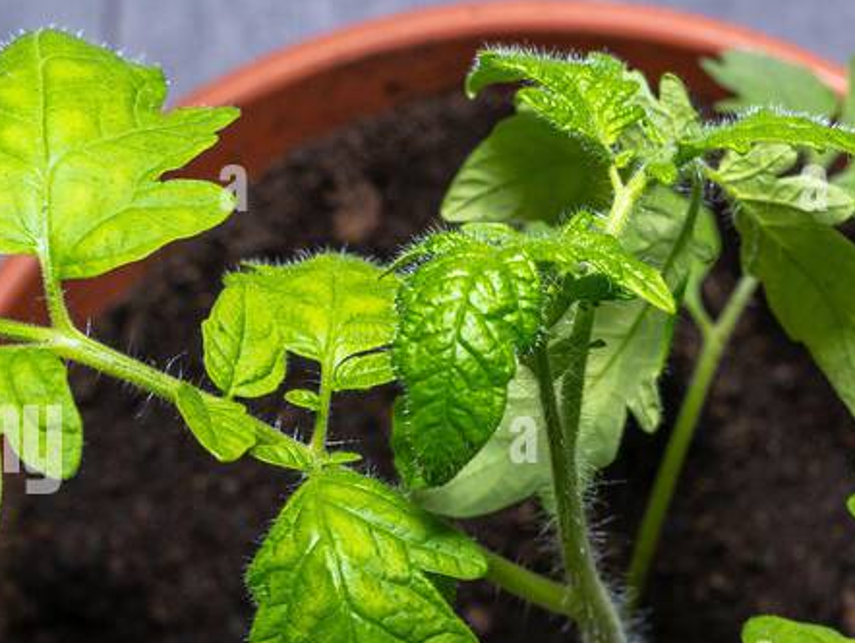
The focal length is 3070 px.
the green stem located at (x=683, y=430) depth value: 44 centimeters
